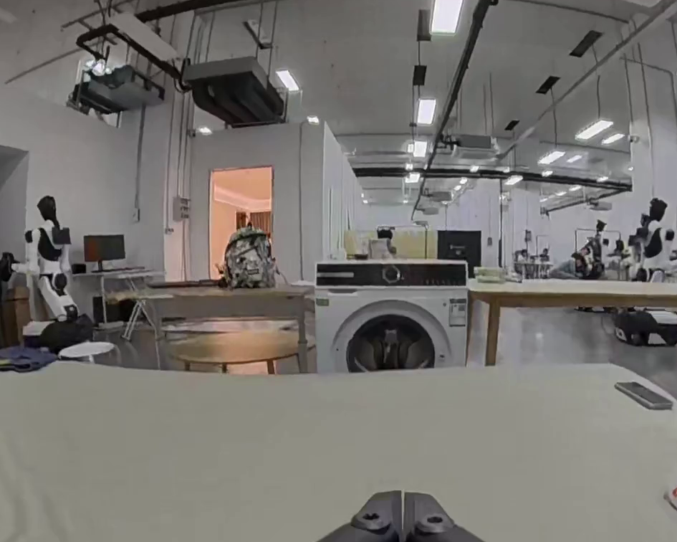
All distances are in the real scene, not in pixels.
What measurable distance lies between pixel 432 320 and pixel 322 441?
37.61 inches

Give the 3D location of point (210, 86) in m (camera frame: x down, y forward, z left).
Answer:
(-2.618, 5.321, 1.867)

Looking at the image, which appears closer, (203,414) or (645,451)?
(645,451)

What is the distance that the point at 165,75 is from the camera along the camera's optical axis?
5979mm

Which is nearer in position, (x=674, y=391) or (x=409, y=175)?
(x=674, y=391)

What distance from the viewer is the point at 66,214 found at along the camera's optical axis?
4.926 m

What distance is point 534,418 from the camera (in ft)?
2.206

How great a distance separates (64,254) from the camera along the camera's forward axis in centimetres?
360.4

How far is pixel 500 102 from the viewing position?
26.510 ft

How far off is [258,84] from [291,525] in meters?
5.970

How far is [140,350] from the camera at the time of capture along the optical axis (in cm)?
408.5

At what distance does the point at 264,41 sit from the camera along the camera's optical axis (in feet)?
23.182

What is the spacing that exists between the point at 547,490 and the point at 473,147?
8.260 meters

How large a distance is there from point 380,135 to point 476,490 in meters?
8.600

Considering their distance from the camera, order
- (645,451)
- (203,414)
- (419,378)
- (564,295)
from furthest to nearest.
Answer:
(564,295)
(419,378)
(203,414)
(645,451)

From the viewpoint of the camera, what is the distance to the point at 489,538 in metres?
0.356

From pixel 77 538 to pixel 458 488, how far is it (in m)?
0.494

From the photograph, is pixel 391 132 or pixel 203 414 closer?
pixel 203 414

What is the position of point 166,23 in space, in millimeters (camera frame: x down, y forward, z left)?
(-4096, 5678, 2943)

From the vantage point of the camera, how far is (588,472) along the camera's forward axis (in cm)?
45.6

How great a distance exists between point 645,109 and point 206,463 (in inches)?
293.62

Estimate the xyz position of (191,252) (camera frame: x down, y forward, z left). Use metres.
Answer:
(-0.351, 6.858, 2.556)

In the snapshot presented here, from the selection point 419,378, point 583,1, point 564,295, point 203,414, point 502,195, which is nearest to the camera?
point 203,414
